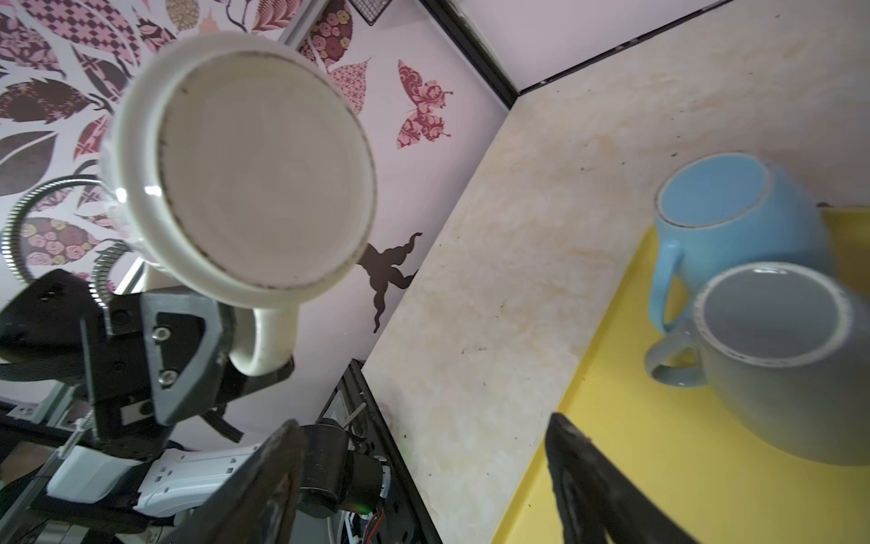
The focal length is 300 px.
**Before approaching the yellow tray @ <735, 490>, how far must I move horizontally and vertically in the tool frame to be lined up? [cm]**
20.1 centimetres right and 12.3 centimetres down

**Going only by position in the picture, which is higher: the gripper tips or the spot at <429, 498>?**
the gripper tips

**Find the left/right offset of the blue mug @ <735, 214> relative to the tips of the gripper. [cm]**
18.4 centimetres right

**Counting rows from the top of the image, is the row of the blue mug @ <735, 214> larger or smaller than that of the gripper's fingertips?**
smaller

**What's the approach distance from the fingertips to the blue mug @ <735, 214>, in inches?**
approximately 4.1 inches

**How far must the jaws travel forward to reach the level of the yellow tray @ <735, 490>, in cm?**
approximately 4.7 centimetres

